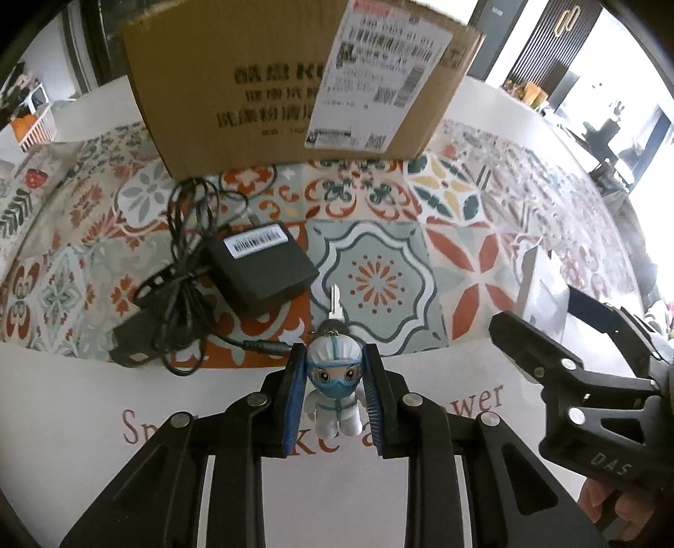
Operator: i need the depth for the tiled cloth @ [458, 252]
Measure in cm. Roughly is fine.
Robot: 20 centimetres
Operator: i need the depth for the black charger @ [263, 265]
Measure in cm. Roughly is fine.
Robot: 13 centimetres
Operator: i need the depth for the little doll keychain @ [334, 389]
Measure in cm. Roughly is fine.
Robot: 10 centimetres
Operator: i need the depth for the spot at [132, 358]
Measure in cm. Roughly is fine.
Robot: 12 centimetres
Operator: i need the depth for the key @ [335, 304]
Measure in cm. Roughly is fine.
Robot: 17 centimetres
Operator: i need the depth for the spot at [294, 459]
Measure in cm. Roughly is fine.
Robot: 13 centimetres
